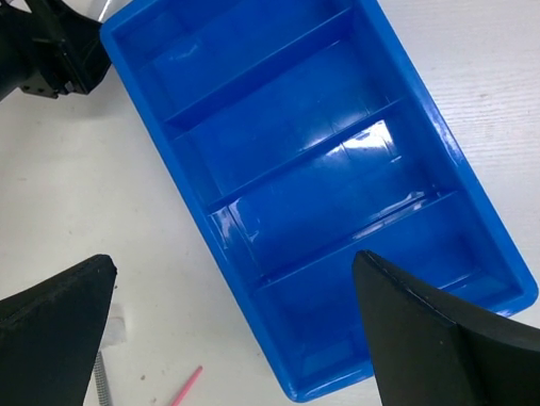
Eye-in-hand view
Along the camera's viewing axis, pixel (x=177, y=333) is 0.425 metres out.
Between pixel (x=248, y=106) and the empty blue tray at (x=457, y=155), the nearer to the camera turns out to be the empty blue tray at (x=457, y=155).
The z-distance from the camera to pixel (x=342, y=157) is 0.389 metres.
The distance between the lens and pixel (x=382, y=174) is 0.385 metres.
The depth of pixel (x=203, y=360) is 0.422 metres.
Measured from the camera, pixel (x=426, y=249) is 0.381 metres away.
Looking through the camera, pixel (x=389, y=217) is about 0.385 metres away.
